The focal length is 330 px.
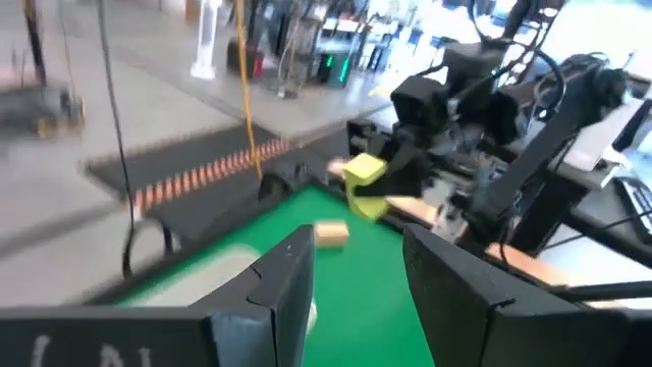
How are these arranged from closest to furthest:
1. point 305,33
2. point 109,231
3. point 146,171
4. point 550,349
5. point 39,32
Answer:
point 550,349, point 109,231, point 146,171, point 39,32, point 305,33

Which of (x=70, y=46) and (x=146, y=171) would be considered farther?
(x=70, y=46)

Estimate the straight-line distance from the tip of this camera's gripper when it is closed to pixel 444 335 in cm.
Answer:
4.0

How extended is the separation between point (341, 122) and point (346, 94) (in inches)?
47.07

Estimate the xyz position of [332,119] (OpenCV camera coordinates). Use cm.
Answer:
(4.5, -75.0, 371.2)

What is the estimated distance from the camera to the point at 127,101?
2.770m

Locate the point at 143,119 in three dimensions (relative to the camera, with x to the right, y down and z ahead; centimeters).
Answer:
(-145.5, -52.4, 257.0)

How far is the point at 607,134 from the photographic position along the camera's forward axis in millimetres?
832

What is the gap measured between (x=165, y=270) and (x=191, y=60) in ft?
14.047

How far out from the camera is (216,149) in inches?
97.66

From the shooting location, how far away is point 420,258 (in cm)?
9.1

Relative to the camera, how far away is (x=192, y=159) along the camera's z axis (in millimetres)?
2271

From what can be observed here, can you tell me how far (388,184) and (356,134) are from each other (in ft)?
0.373

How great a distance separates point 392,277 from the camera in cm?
57.0

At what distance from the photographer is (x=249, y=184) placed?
2198mm

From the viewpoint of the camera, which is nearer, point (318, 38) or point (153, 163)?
point (153, 163)

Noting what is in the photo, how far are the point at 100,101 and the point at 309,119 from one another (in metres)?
1.862

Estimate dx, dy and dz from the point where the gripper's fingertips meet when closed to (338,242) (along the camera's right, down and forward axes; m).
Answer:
(0.008, 0.081, 0.485)

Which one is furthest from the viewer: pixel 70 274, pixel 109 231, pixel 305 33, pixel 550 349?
pixel 305 33

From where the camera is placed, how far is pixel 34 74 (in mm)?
2372

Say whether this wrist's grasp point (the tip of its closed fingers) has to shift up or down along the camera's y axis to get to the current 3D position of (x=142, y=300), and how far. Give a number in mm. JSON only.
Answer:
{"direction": "down", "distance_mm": 125}

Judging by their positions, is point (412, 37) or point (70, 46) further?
point (412, 37)

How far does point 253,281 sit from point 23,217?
2007 millimetres

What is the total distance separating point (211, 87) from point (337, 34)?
6.739ft

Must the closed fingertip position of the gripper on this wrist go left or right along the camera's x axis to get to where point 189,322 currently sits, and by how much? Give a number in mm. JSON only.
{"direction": "left", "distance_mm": 25}

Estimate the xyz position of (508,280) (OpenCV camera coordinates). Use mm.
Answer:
(37, 19, 67)

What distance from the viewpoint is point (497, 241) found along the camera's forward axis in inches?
24.24
